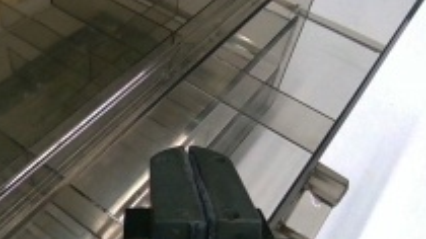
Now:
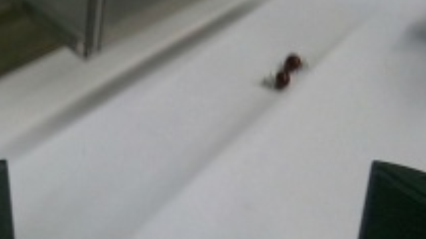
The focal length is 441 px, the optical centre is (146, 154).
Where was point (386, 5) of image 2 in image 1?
out of view
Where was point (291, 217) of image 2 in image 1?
out of view
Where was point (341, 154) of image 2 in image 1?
out of view
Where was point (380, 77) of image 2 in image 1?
out of view
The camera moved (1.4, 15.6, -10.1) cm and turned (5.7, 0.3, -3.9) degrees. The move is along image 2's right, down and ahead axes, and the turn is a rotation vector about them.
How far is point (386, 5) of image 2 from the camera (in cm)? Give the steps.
Same point in image 1: out of view, so can't triangulate
Estimated depth ≈ 36.5 cm
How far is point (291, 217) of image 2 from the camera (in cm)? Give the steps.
Same point in image 1: out of view, so can't triangulate
Estimated depth ≈ 20.3 cm
